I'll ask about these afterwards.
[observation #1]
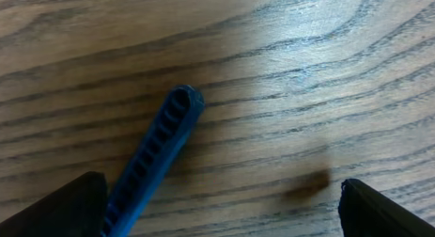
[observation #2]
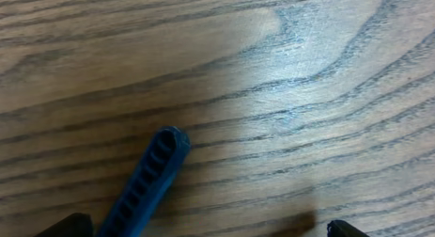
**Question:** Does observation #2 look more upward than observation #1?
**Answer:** yes

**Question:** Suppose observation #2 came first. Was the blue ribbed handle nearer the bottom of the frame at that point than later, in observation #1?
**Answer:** yes

